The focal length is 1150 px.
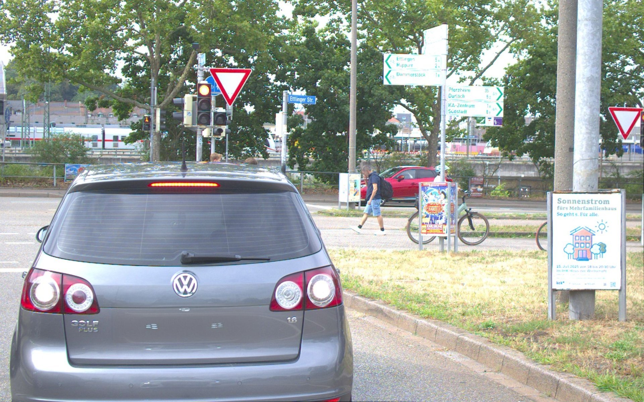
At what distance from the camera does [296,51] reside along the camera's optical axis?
4447 centimetres

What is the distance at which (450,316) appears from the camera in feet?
35.0

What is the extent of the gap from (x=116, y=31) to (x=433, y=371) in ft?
121

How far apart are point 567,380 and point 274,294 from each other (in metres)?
2.99

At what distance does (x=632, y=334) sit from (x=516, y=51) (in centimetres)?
3969

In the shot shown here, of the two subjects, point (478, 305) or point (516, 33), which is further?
point (516, 33)

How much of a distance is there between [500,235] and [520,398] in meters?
20.4

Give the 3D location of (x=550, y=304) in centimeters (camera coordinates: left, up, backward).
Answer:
(-235, -109, -1174)

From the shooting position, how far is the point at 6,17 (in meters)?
42.5

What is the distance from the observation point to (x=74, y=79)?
42628mm

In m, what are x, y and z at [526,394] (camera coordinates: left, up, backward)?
(-1.43, -1.36, -7.97)

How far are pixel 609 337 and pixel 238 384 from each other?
4.90 m

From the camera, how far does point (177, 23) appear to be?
4197 cm

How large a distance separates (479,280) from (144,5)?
31.5 meters

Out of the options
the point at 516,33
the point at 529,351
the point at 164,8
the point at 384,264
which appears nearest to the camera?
the point at 529,351

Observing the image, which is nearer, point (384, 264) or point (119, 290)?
point (119, 290)

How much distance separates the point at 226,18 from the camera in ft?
138

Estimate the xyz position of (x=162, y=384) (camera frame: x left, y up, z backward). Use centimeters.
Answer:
(73, -86, -532)

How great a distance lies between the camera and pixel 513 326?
10.1m

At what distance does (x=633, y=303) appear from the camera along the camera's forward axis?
490 inches

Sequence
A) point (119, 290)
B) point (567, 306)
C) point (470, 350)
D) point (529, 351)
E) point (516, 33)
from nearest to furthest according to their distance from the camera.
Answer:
point (119, 290) < point (529, 351) < point (470, 350) < point (567, 306) < point (516, 33)

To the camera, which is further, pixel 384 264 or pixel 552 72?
pixel 552 72

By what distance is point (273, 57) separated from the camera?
44199 mm
